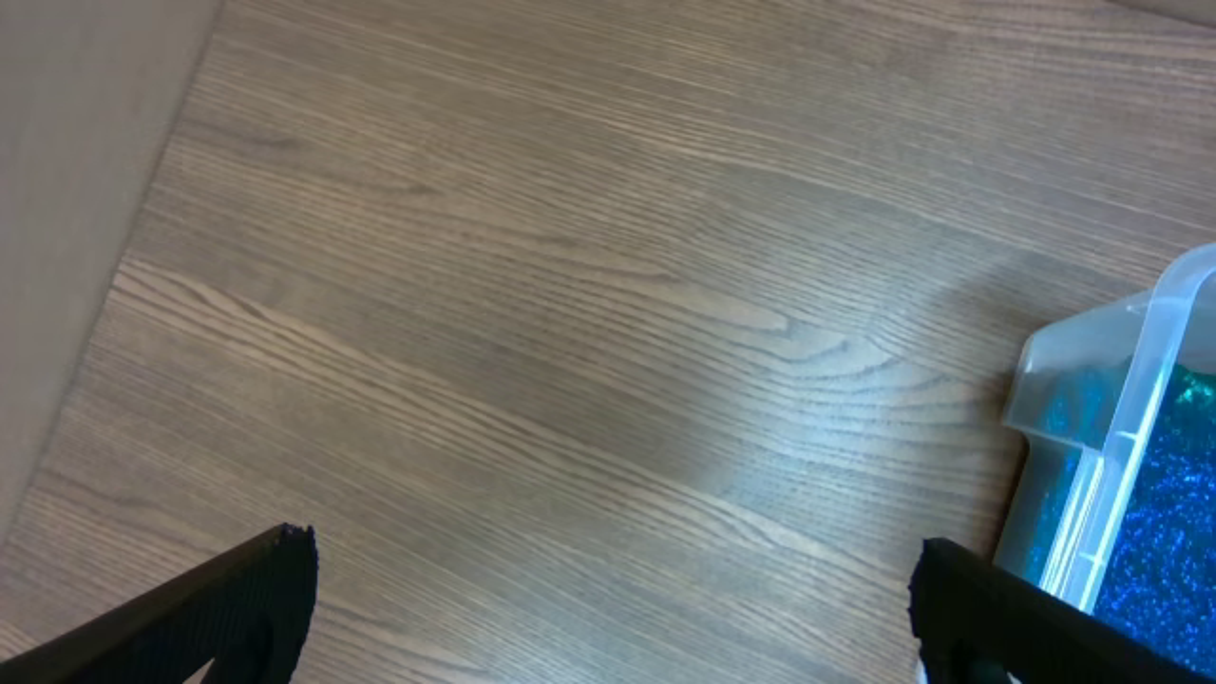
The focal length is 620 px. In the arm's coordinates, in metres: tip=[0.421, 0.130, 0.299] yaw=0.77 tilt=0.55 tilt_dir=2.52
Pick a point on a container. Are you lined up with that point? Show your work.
Container: at (1099, 360)
Spot straight below the gripper: (662, 438)
Error right in the picture ~ 0.205 m
Error up in the picture ~ 0.045 m
Picture right, in the arm's axes = (cos(yaw), sin(yaw)) = (cos(0.77), sin(0.77)) = (0.718, 0.696)
Picture up, in the arm's axes = (-sin(yaw), cos(yaw)) = (-0.696, 0.718)
Move = error right * picture right + error up * picture up = 0.205 * (0.718, 0.696) + 0.045 * (-0.696, 0.718) = (0.116, 0.175) m
Target = tip + move = (0.421, 0.130) + (0.116, 0.175) = (0.537, 0.305) m
Distance to move = sqrt(0.116**2 + 0.175**2) = 0.210 m
Lined up (within 0.02 m)? 0.210 >= 0.02, so no
